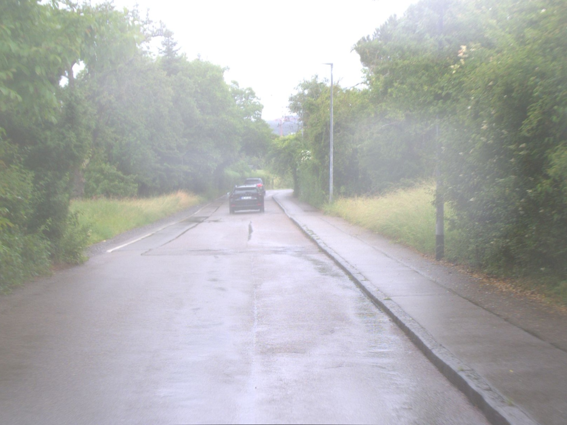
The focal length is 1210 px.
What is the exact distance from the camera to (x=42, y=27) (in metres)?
16.5

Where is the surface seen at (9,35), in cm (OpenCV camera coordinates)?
(-332, -213, 1466)

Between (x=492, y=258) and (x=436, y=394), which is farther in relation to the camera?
(x=492, y=258)

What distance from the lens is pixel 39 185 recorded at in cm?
1834

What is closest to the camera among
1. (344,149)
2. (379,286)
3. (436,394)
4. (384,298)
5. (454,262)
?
(436,394)

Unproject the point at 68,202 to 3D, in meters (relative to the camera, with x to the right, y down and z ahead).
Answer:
(-3.65, -0.17, 20.55)

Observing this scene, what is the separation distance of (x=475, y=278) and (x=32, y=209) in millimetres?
6816

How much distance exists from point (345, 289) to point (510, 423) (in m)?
9.76

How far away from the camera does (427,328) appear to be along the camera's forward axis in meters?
12.1

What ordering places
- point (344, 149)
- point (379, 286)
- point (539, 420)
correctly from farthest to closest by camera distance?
point (344, 149) > point (379, 286) > point (539, 420)

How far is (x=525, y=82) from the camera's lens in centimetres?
1300

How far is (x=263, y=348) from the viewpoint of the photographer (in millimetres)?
11257

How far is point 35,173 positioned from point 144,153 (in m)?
50.1

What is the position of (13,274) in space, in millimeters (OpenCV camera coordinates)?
(-3542, 810, 15890)

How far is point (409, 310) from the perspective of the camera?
13610 mm

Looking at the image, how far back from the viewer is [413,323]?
12517 millimetres

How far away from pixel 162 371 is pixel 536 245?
6330 millimetres

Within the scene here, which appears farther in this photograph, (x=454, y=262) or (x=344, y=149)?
(x=344, y=149)

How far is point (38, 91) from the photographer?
1543 cm

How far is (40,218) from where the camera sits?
19886mm

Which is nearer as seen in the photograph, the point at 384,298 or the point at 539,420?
the point at 539,420

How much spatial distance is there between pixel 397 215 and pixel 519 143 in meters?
12.8

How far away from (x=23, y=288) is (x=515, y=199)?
21.7 feet
